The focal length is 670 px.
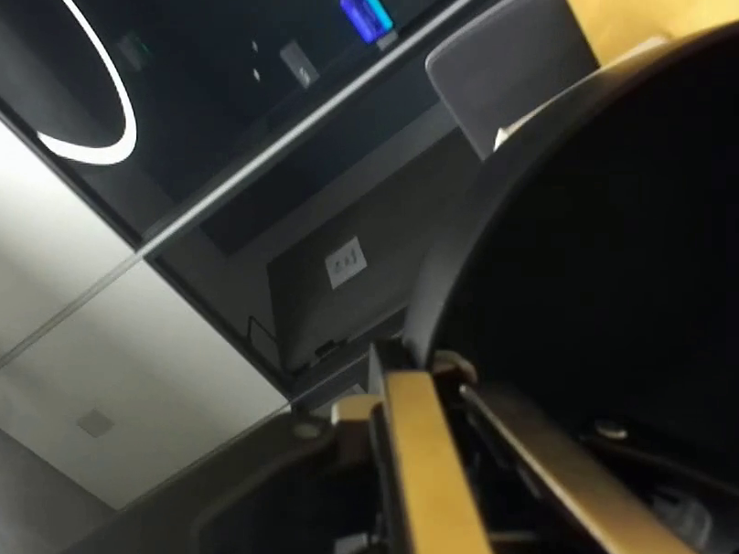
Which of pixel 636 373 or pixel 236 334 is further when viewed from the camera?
pixel 236 334

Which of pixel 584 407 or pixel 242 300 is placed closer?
pixel 584 407

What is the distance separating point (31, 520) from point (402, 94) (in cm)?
279.1

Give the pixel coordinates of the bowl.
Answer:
(663, 230)

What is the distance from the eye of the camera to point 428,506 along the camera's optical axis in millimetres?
92

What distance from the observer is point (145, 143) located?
3.247 meters

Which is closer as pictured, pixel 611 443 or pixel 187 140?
pixel 611 443

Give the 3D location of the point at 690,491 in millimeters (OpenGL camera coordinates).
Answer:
(51, -34, -113)

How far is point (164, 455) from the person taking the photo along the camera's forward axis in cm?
345.5

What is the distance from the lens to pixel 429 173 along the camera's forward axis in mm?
3382

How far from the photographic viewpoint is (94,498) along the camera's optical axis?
3.492 m

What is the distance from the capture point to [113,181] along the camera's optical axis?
3.176 metres

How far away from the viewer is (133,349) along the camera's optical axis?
3186mm

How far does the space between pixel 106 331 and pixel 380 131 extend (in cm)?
173.3

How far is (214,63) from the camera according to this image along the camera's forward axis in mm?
3143

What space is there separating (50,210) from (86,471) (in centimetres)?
146.7

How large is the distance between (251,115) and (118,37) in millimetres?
712

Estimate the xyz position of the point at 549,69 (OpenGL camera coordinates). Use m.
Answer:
(0.264, 0.311, -1.047)
